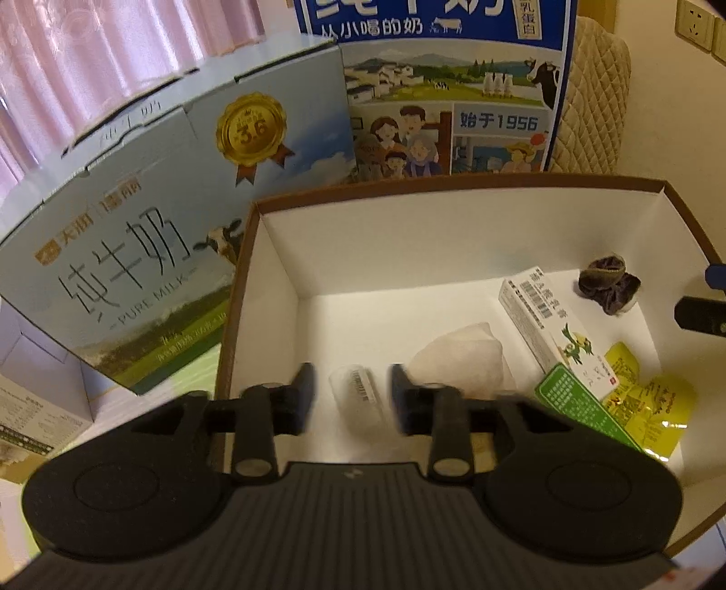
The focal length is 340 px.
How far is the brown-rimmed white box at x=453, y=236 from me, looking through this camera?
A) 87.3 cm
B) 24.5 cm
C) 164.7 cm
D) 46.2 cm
B
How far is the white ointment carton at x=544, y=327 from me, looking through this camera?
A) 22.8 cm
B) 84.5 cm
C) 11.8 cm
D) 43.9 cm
A
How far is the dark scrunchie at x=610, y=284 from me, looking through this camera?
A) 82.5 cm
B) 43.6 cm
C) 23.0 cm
C
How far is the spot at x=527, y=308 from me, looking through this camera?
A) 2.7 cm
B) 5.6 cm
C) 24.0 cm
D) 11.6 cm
C
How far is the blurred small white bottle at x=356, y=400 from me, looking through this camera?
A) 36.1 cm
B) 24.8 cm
B
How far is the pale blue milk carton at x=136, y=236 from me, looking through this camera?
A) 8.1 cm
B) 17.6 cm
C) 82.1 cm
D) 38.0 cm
B
